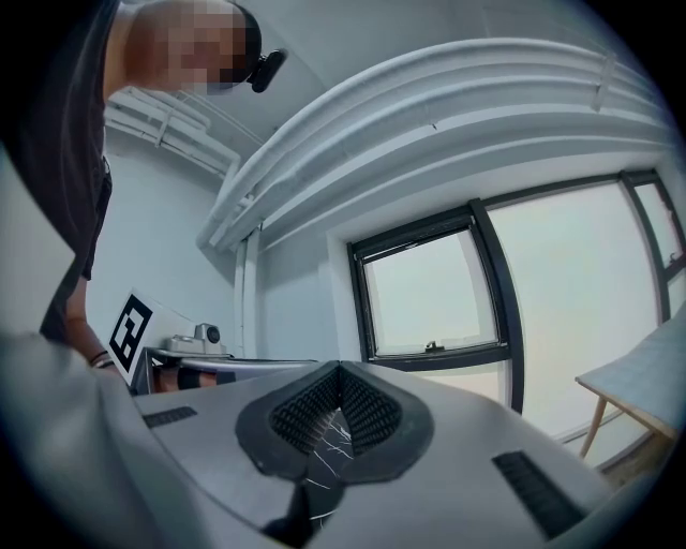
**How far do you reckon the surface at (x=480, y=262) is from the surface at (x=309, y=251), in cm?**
107.1 centimetres

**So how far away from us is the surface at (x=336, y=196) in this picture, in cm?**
101.4 centimetres

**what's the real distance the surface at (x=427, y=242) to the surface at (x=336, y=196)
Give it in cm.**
66.0 centimetres

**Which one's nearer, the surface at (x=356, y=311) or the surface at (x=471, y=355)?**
the surface at (x=471, y=355)

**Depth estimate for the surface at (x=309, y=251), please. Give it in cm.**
107.0 centimetres

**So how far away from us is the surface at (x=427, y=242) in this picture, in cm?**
93.8 centimetres

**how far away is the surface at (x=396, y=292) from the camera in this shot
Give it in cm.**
103.8 centimetres

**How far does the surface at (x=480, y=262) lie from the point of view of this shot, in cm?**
77.9 centimetres

